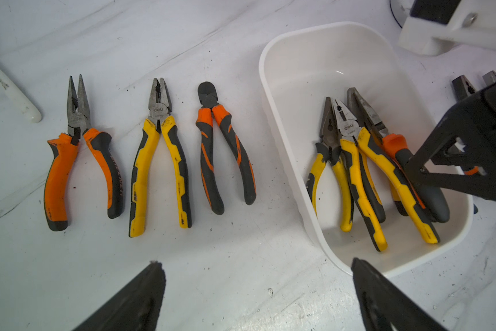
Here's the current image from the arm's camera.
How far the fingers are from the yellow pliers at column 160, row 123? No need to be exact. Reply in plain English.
The gap is 19 cm.
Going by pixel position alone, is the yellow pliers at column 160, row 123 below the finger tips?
No.
